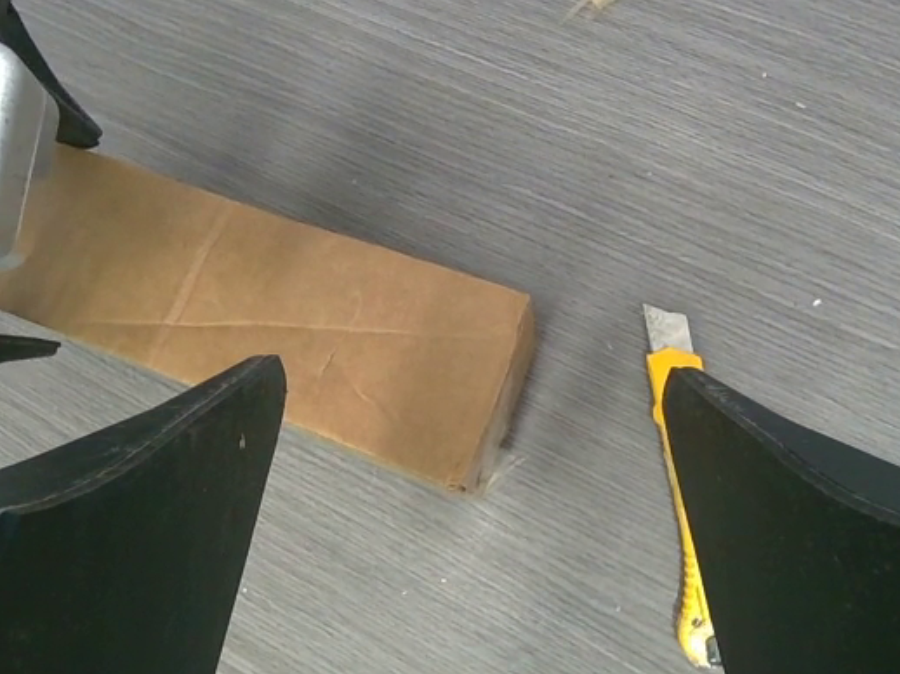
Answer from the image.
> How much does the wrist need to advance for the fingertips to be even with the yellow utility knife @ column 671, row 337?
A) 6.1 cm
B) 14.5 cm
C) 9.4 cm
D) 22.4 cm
C
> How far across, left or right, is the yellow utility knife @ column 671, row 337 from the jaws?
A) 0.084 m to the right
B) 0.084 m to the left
A
